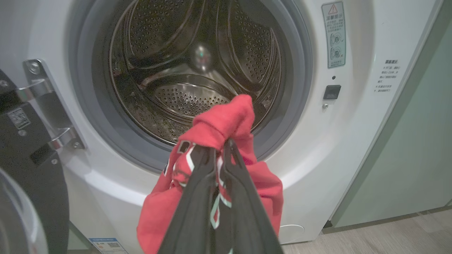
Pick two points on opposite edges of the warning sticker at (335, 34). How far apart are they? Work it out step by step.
True size ≈ 2.5 cm
Endpoints: (326, 35), (345, 33)
Size in the image = √((345 - 326)² + (35 - 33)²) = 19 px
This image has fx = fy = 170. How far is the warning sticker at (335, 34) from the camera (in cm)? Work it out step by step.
Depth = focal length × true size / size in the image = 170 × 2.5 / 19 = 22.4 cm
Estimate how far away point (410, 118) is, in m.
0.29
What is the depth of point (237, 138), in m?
0.11
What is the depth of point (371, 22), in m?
0.20
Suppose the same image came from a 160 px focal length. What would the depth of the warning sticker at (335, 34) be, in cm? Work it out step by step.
Depth = focal length × true size / size in the image = 160 × 2.5 / 19 = 21.1 cm
